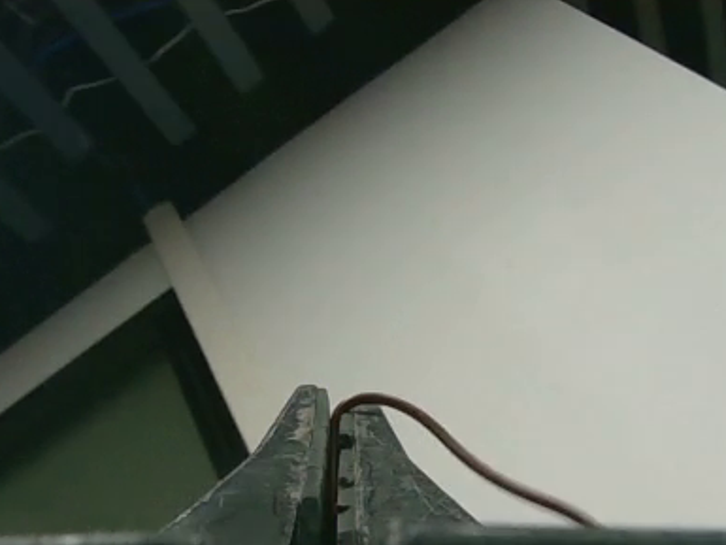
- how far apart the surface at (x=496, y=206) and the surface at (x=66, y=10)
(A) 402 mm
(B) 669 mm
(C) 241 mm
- B
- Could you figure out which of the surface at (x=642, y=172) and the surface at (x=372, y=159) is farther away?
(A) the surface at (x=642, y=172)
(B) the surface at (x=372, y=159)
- B
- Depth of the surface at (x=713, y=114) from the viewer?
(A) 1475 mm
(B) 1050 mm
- B
